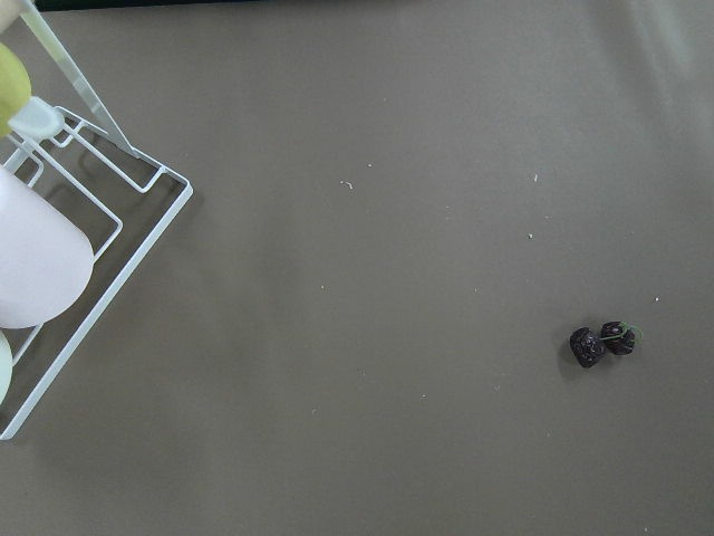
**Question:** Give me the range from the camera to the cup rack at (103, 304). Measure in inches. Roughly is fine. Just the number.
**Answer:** 15

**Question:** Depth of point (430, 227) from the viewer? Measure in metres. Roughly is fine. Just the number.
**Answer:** 0.44

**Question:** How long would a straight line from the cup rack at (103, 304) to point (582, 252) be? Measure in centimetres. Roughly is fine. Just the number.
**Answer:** 39

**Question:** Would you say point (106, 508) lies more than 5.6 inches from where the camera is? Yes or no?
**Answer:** Yes.

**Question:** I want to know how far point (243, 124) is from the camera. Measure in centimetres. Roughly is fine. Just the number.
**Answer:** 45

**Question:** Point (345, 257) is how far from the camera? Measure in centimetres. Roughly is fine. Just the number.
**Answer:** 42

